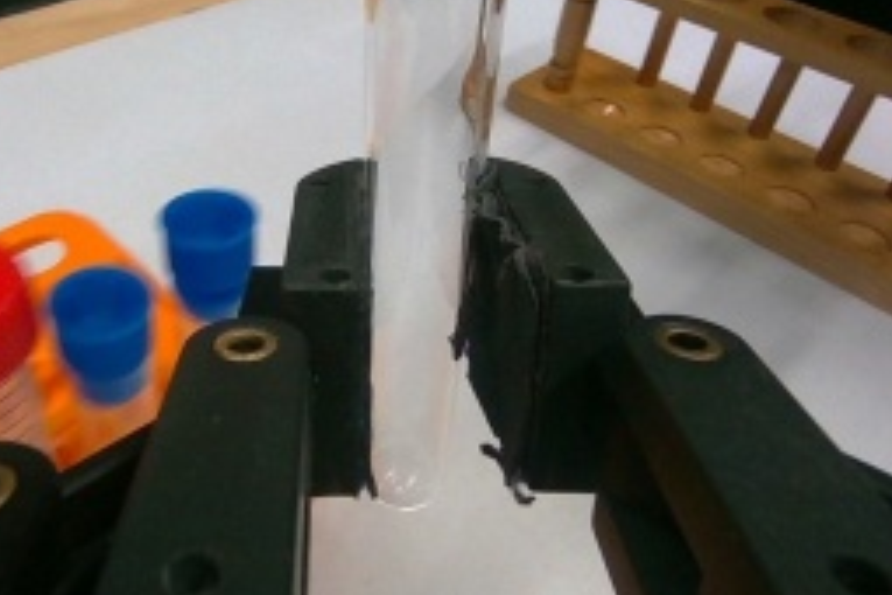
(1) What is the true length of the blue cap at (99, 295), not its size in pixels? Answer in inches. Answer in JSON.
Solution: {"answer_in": 0.8}
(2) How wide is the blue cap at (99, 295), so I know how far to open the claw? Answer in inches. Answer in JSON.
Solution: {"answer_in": 0.5}
